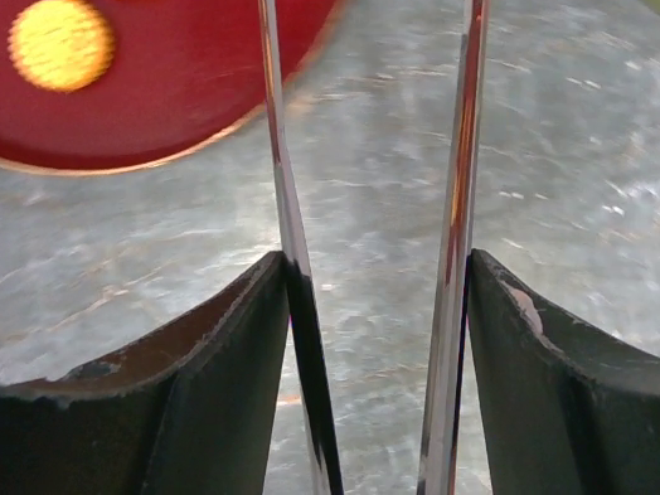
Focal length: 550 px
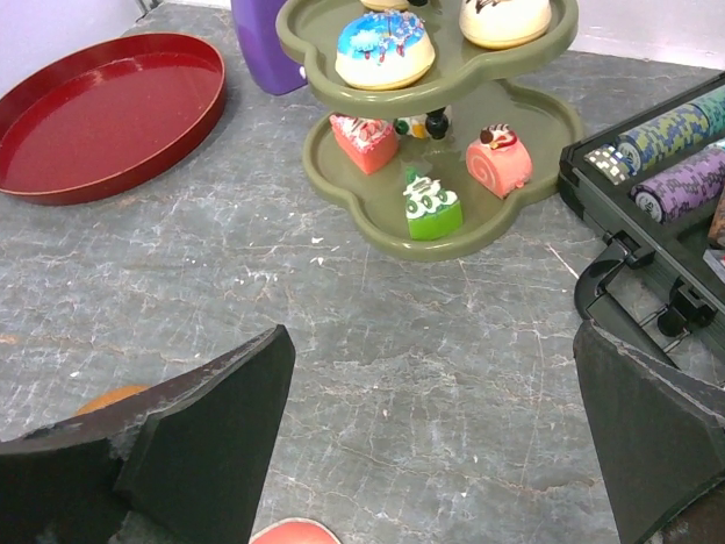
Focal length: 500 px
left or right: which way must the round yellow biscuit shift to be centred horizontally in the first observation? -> right
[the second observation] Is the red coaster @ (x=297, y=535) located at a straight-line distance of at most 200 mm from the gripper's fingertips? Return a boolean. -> false
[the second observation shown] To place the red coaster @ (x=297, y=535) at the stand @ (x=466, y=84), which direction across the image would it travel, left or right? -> right
